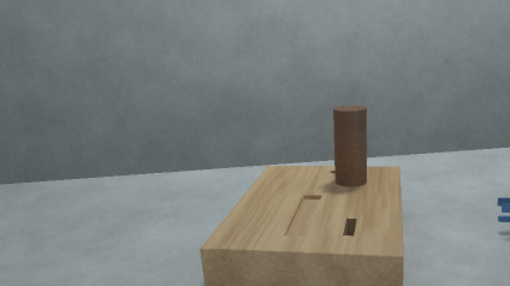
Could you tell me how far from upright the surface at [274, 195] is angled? 90°
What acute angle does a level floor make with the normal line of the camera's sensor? 14°
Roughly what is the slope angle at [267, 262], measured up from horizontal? 90°
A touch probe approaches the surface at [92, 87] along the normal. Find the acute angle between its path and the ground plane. 0°
